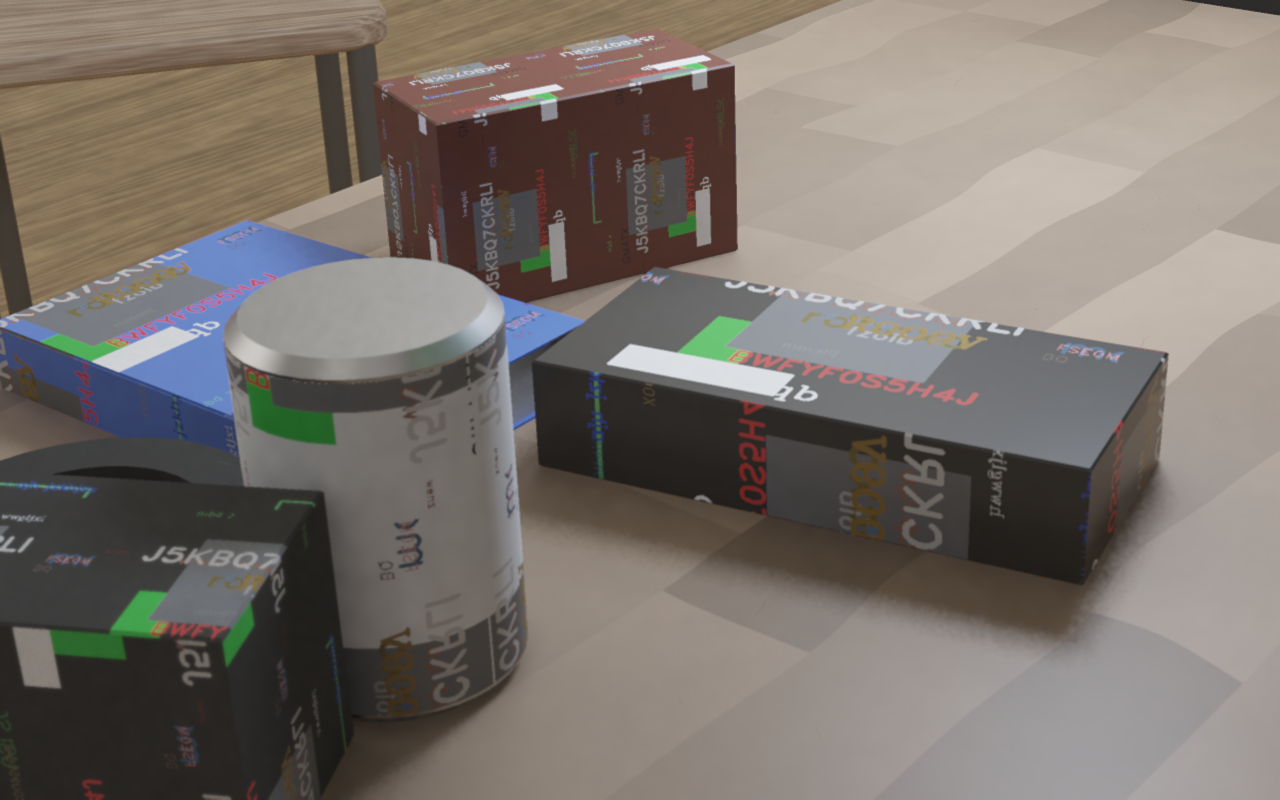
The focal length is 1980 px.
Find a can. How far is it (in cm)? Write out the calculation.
Pixel: (394, 466)
Endpoints: (354, 259), (419, 718)
Size in the image = sqrt((419 - 354)**2 + (718 - 259)**2) = 464 px
Physical size ~ 12.7 cm
Distance from the camera = focal length * physical size / size in the image = 1980 * 12.7 / 464 = 54.2 cm
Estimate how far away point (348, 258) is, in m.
0.776
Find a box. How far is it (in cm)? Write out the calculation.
Pixel: (563, 163)
Endpoints: (385, 204), (735, 138)
Size in the image = sqrt((735 - 385)**2 + (204 - 138)**2) = 356 px
Physical size ~ 14.6 cm
Distance from the camera = focal length * physical size / size in the image = 1980 * 14.6 / 356 = 81.2 cm
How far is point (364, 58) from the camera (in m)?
1.861
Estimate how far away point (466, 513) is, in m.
0.521
